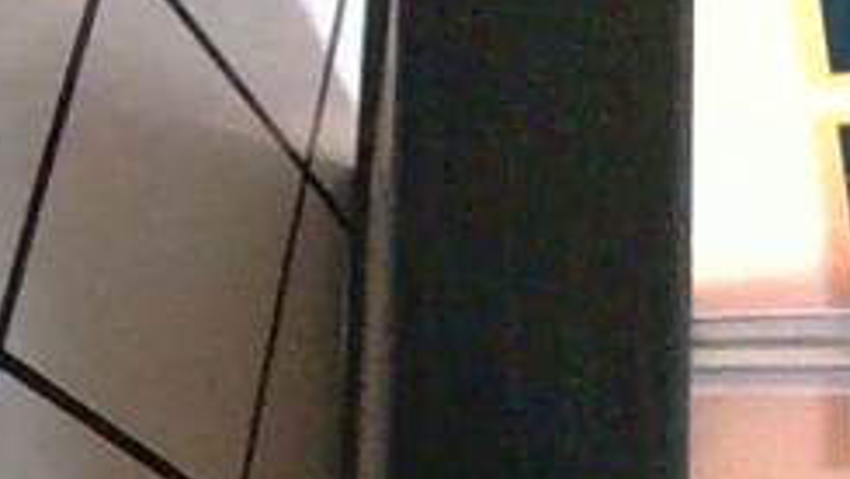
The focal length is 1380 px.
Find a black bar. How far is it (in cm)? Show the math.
Location: (525, 338)
Endpoints: (386, 402), (684, 409)
Size in pixels = sqrt((684 - 386)**2 + (409 - 402)**2) = 298 px
Actual size ~ 1.4 cm
Depth = focal length * actual size / size in pixels = 1380 * 1.4 / 298 = 6.5 cm
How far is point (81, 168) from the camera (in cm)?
28.0
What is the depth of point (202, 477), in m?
0.33
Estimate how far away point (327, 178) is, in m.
0.39
